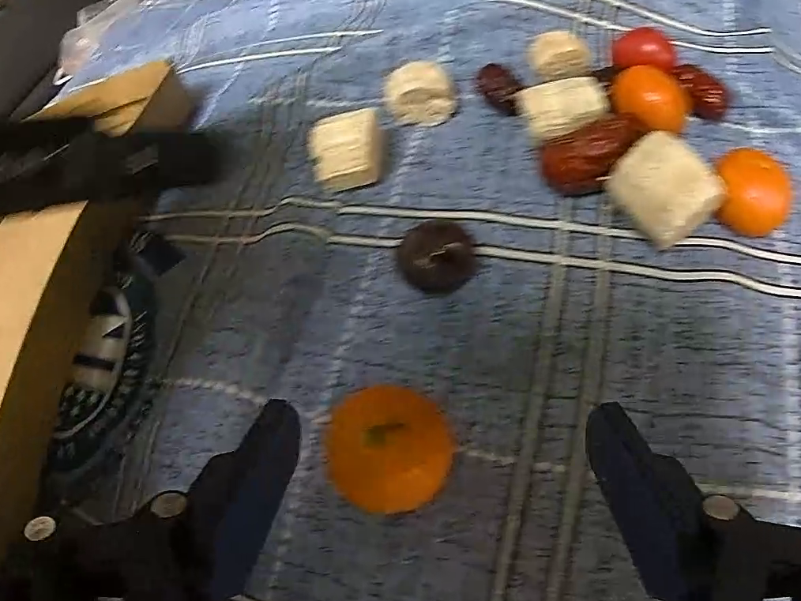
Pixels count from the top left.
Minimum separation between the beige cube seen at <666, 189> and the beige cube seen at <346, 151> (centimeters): 9
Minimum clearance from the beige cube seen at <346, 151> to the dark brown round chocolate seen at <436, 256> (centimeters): 4
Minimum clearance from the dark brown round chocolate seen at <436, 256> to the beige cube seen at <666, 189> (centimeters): 5
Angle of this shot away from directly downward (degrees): 31
